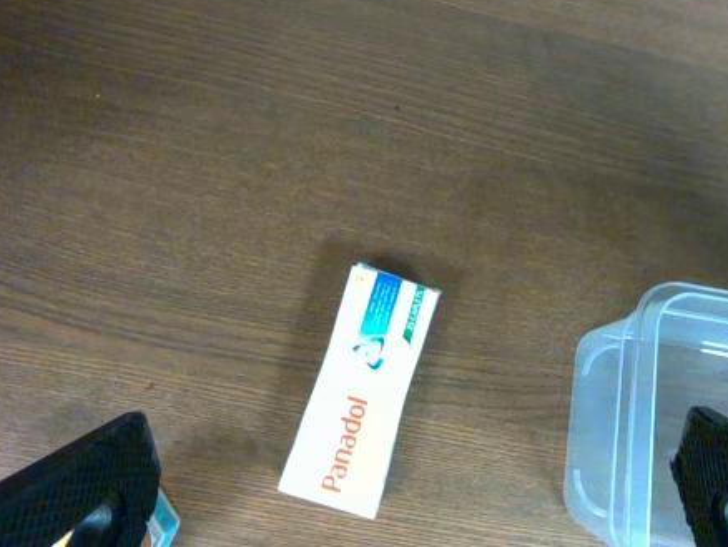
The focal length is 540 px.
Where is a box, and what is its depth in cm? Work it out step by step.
Pixel: (333, 474)
Edges: (325, 504), (400, 280)
Apparent size = √((400 − 325)² + (504 − 280)²) = 236 px
Physical size ≈ 12.0 cm
Depth = focal length × physical size / apparent size = 540 × 12.0 / 236 = 27.5 cm
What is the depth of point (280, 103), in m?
0.35
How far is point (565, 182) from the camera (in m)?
0.36
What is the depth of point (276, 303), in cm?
31.5
